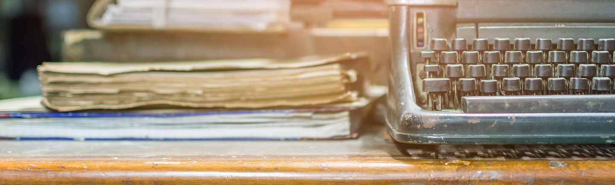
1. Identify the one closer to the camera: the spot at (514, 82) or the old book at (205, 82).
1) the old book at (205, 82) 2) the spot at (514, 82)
2)
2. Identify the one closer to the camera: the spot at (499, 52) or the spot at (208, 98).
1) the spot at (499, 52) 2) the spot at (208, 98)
1)
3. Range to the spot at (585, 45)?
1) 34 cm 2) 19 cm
1)
